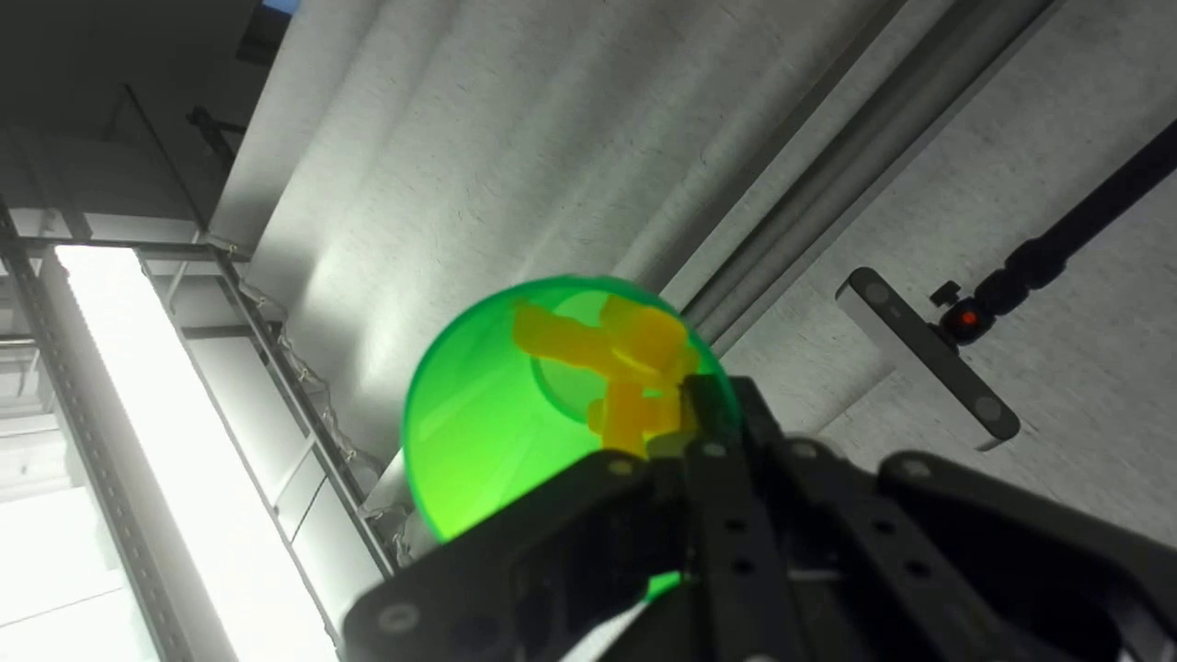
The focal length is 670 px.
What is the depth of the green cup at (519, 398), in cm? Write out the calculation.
True size ≈ 8.0 cm
Edges: (402, 445), (691, 331)
Size in pixels = √((691 − 402)² + (445 − 331)²) = 311 px
Distance = focal length × true size / size in pixels = 670 × 8.0 / 311 = 17.2 cm
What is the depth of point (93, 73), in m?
2.31
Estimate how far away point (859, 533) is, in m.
0.10
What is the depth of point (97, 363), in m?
1.27
